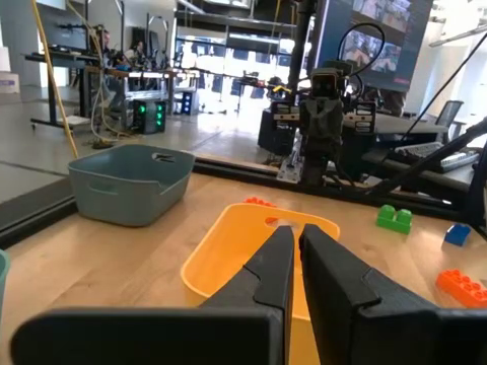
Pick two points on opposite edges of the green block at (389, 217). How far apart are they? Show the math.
True size ≈ 6.3 cm
Edges: (378, 214), (411, 223)
Size in pixels = √((411 − 378)² + (223 − 214)²) = 34 px
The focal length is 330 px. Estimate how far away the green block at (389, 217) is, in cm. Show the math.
Depth = focal length × true size ÷ size in pixels = 330 × 6.3 ÷ 34 = 61.1 cm
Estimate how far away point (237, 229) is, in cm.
43.2
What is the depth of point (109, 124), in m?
4.330
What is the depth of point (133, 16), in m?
4.662
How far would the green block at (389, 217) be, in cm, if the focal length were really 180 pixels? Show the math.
Depth = focal length × true size ÷ size in pixels = 180 × 6.3 ÷ 34 = 33.4 cm
